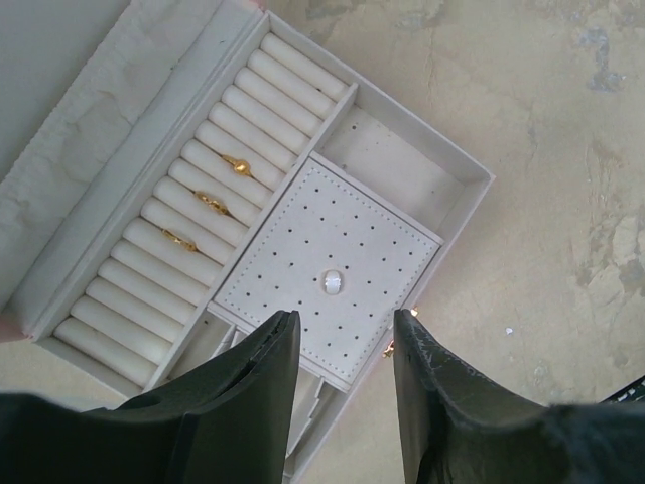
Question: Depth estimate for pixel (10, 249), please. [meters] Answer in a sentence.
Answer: Pixel (10, 249) is at a depth of 0.22 m.

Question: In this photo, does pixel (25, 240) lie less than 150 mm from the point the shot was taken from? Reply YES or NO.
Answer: NO

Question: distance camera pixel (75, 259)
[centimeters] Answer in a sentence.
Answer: Pixel (75, 259) sits 25 cm from the camera.

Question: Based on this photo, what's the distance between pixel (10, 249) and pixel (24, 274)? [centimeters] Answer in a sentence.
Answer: From pixel (10, 249) to pixel (24, 274) it is 3 cm.

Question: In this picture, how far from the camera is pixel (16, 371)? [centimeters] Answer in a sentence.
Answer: Relative to the camera, pixel (16, 371) sits at a depth of 32 cm.

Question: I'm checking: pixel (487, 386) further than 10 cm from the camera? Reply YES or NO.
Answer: NO

